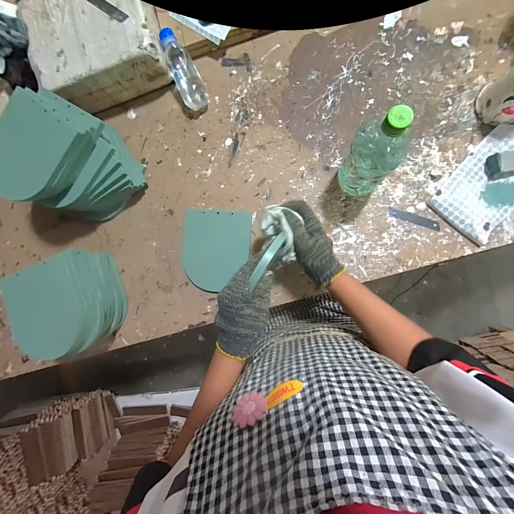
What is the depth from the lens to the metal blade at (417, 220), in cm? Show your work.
Edge pixels: (388, 210), (440, 227)
True size parallel to the image plane ~ 10.6 cm
Apparent size = sqrt((440 - 388)**2 + (227 - 210)**2) = 55 px
Focal length ~ 250 px
Depth = focal length * true size / apparent size = 250 * 10.6 / 55 = 48.2 cm
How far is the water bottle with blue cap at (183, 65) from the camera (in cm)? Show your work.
Edge pixels: (163, 27), (201, 112)
True size parallel to the image plane ~ 18.9 cm
Apparent size = sqrt((201 - 163)**2 + (112 - 27)**2) = 93 px
Depth = focal length * true size / apparent size = 250 * 18.9 / 93 = 50.8 cm
